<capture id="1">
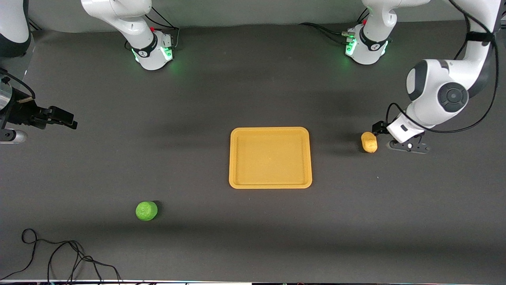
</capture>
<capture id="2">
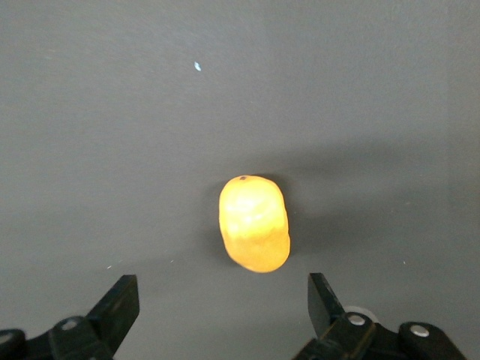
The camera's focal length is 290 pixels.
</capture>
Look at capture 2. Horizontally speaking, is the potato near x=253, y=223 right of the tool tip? Yes.
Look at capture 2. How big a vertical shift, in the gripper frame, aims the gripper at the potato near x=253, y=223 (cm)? 2.4 centimetres up.
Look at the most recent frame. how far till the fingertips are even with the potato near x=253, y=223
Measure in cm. 7.1 centimetres.
